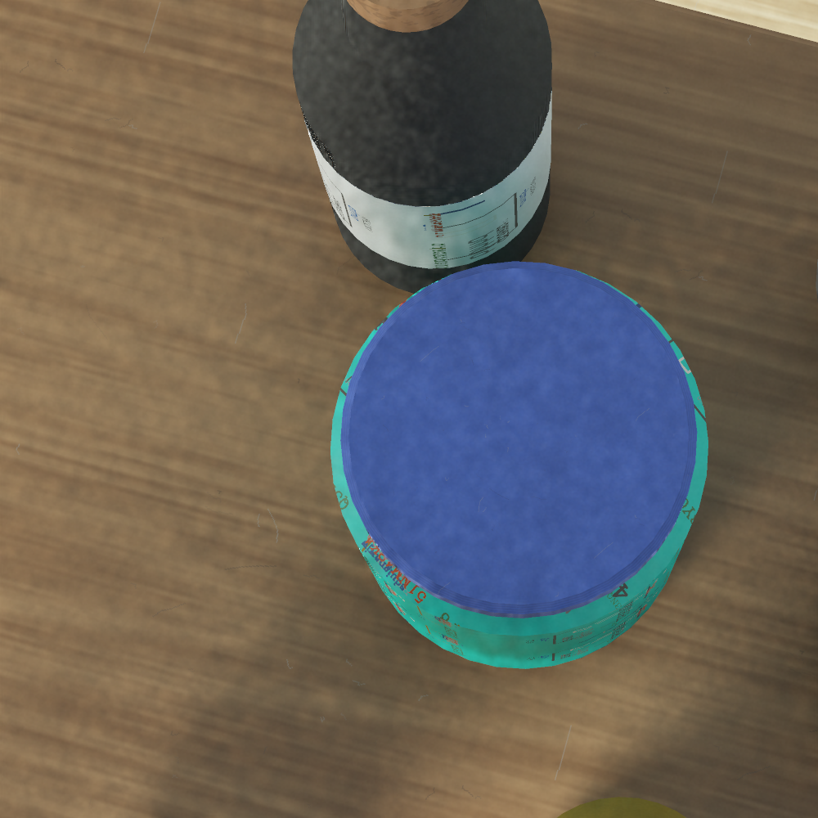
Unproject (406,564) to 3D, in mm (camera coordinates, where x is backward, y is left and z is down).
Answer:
(-691, 0, 35)

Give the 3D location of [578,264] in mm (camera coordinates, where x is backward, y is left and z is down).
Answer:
(-843, -46, -39)

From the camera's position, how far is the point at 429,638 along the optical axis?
0.816 metres

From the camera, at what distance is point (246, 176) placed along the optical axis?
0.850 m

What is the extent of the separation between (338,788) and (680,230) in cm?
17.8

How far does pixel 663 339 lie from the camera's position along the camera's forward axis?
69.8 cm

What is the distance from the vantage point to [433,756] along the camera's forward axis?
0.824m

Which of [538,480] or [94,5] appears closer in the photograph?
[538,480]

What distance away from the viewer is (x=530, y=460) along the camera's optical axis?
2.275 feet

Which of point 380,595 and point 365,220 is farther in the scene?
point 380,595

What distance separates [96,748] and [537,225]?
0.603 ft

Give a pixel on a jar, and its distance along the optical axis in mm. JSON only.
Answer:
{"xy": [519, 461], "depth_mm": 694}

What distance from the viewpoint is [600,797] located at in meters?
0.821

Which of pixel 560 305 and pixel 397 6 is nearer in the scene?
pixel 397 6

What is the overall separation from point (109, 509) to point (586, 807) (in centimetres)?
18.8

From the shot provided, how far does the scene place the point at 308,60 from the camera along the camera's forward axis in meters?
0.699

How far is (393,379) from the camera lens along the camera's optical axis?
27.46 inches

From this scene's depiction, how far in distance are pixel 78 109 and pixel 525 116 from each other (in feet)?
0.634
